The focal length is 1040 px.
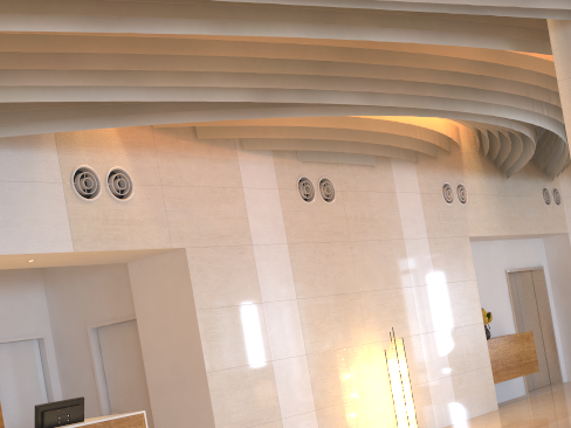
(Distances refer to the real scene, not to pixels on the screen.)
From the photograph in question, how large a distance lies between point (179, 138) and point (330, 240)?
2522 millimetres

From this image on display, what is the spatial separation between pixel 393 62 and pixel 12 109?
10.7 feet

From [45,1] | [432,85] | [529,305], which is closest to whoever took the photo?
[45,1]

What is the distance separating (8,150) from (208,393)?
309 cm

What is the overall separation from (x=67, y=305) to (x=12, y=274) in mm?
704

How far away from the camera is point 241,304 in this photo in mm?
11284

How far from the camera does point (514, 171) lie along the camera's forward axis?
52.3 feet

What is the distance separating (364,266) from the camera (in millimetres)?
13118

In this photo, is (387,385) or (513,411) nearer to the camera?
(387,385)

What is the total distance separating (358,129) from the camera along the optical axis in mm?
12468

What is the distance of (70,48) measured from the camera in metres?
7.80

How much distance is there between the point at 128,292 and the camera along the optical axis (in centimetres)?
1171

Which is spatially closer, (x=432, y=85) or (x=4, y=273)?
(x=432, y=85)

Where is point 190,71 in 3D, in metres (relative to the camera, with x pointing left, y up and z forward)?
(0.74, 1.12, 8.54)

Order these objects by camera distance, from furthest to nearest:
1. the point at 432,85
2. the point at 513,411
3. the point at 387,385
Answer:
1. the point at 513,411
2. the point at 387,385
3. the point at 432,85

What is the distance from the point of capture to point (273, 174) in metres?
12.1

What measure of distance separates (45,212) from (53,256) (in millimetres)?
473

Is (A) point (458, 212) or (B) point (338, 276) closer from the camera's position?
(B) point (338, 276)

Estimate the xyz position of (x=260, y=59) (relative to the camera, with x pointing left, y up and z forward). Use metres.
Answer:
(0.19, 1.26, 8.76)

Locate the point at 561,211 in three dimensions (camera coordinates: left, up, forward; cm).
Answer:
(-481, 7, 1785)

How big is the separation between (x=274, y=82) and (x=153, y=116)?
3.67ft

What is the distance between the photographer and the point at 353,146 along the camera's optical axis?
42.8 ft

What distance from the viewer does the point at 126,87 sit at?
838 cm
